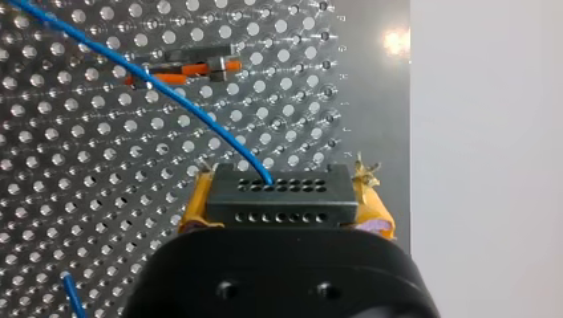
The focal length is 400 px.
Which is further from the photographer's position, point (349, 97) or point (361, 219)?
point (349, 97)

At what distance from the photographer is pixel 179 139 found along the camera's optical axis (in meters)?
0.307

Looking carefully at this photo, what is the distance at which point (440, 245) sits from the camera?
1.147 ft

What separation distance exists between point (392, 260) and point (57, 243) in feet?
1.069

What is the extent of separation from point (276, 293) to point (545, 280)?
0.393 meters

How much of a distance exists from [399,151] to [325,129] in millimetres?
61

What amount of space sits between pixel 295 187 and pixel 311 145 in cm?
18.3

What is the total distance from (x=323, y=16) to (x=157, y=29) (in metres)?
0.119

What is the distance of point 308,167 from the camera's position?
1.039 feet

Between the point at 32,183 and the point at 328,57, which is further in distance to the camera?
the point at 32,183

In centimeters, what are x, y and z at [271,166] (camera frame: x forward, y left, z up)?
(31.5, 0.7, -0.2)

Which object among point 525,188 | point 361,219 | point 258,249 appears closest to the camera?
point 258,249

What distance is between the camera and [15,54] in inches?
11.27

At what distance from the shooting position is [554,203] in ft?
1.131

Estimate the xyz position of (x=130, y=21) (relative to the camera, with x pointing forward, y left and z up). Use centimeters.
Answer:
(28.2, 10.6, 10.0)

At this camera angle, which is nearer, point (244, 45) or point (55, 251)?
point (244, 45)

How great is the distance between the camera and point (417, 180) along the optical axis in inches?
12.96

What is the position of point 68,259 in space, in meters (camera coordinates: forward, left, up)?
(0.334, 0.177, -0.080)

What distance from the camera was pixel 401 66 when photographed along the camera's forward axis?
11.61 inches

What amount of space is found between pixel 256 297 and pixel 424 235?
30.4 cm

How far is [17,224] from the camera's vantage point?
324 mm

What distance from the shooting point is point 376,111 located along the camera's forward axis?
30.5 cm

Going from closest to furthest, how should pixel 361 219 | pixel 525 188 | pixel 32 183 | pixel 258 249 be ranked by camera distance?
pixel 258 249
pixel 361 219
pixel 32 183
pixel 525 188
